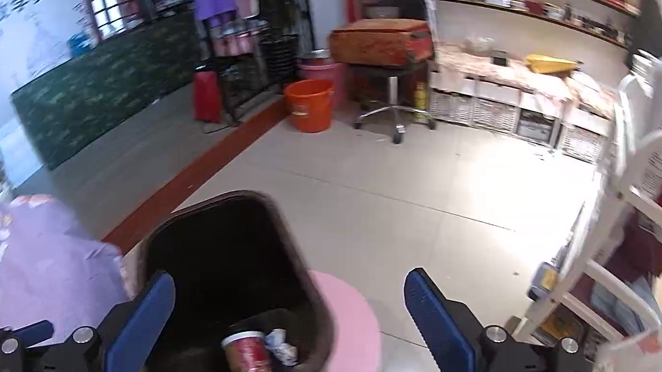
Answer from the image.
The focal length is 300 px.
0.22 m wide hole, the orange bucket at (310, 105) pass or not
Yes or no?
No.
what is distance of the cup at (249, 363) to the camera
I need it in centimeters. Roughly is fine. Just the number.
43
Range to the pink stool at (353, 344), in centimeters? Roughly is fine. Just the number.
50
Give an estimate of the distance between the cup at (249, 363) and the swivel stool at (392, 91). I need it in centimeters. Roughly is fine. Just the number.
160
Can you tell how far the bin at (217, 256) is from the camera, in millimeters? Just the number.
470
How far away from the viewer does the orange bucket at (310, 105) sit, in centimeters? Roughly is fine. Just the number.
166
